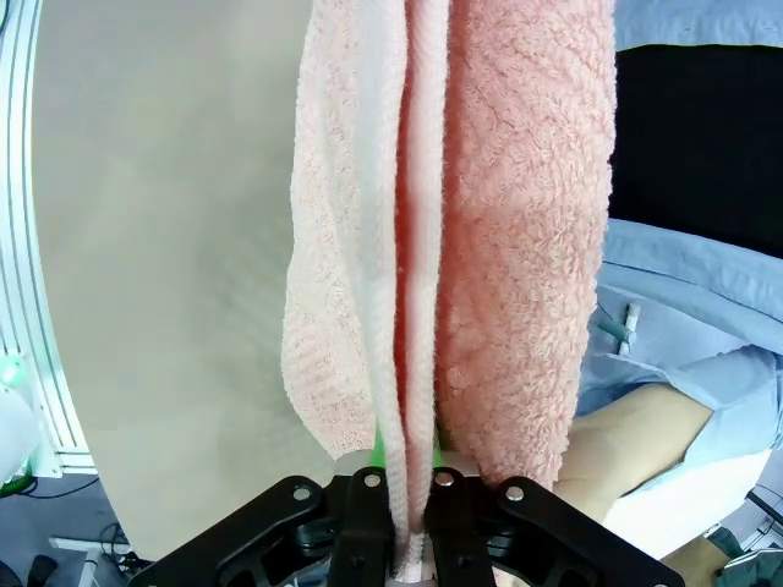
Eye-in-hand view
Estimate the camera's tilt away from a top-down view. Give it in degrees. 23
